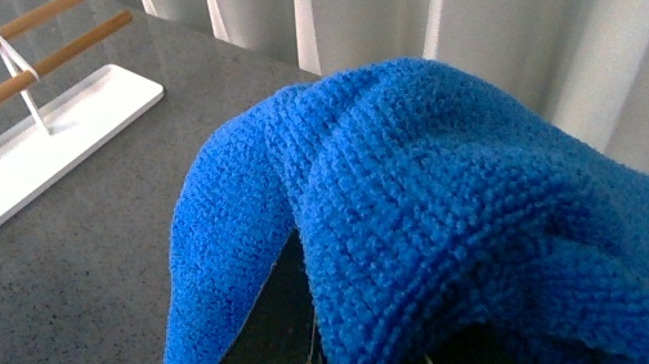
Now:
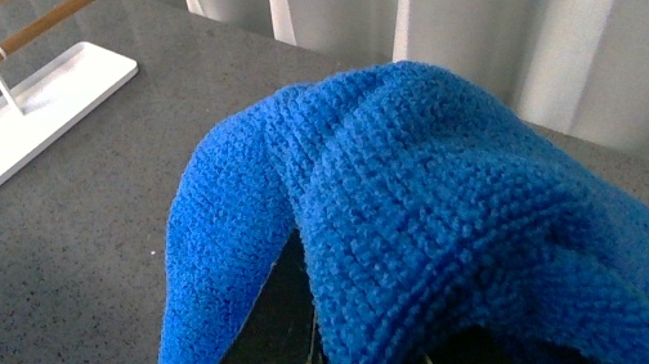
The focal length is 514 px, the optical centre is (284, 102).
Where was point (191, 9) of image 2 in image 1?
[217, 35]
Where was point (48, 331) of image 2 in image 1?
[70, 356]
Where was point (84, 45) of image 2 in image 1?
[111, 68]
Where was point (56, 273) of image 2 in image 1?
[79, 297]
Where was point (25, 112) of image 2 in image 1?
[51, 132]
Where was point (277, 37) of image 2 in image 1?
[302, 66]
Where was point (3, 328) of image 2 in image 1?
[25, 352]
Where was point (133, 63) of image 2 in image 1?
[159, 87]
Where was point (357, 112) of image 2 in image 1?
moved
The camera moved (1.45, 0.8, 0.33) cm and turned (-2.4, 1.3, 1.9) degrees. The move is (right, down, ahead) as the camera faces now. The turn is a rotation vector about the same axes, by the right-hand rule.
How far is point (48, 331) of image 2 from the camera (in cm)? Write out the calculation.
In image 1: (70, 356)
Lens distortion: small
Without the rotation = (70, 356) rotated by (2.4, -1.3, -1.9) degrees = (69, 339)
Disparity in x = 69 - 48 = 21 px
Pixels from centre = 69 - 284 = -215 px
Depth = (focal length * move right - pixels from centre * move ahead) / disparity = (514 * 1.45 - (-215) * 0.33) / 21 = (745.3 - (-70.95)) / 21 = 816.25 / 21 = 38.9 cm
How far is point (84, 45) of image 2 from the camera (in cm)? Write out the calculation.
In image 1: (111, 68)
Lens distortion: small
Without the rotation = (111, 68) rotated by (2.4, -1.3, -1.9) degrees = (96, 52)
Disparity in x = 96 - 84 = 12 px
Pixels from centre = 96 - 284 = -188 px
Depth = (focal length * move right - pixels from centre * move ahead) / disparity = (514 * 1.45 - (-188) * 0.33) / 12 = (745.3 - (-62.04)) / 12 = 807.34 / 12 = 67.3 cm
